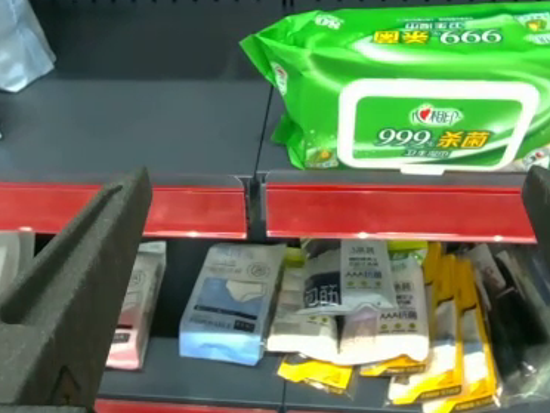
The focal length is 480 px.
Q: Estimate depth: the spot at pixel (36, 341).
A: Approx. 7.8 cm.
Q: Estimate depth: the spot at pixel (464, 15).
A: Approx. 29.6 cm.
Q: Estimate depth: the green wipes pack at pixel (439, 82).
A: Approx. 27.1 cm.
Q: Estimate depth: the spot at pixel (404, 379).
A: Approx. 61.8 cm.
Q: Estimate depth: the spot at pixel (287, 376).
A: Approx. 66.2 cm.
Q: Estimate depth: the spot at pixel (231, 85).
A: Approx. 45.3 cm.
